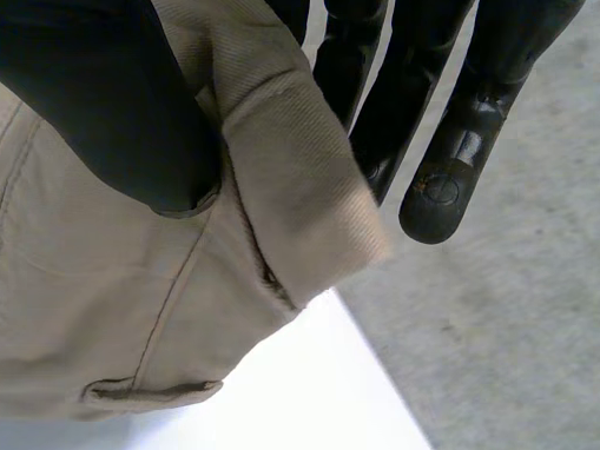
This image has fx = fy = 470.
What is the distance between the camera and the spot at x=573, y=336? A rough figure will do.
roughly 549mm
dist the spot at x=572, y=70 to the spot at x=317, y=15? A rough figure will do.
roughly 315mm
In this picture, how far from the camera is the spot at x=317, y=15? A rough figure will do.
roughly 621mm
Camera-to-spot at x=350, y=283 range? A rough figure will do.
roughly 651mm
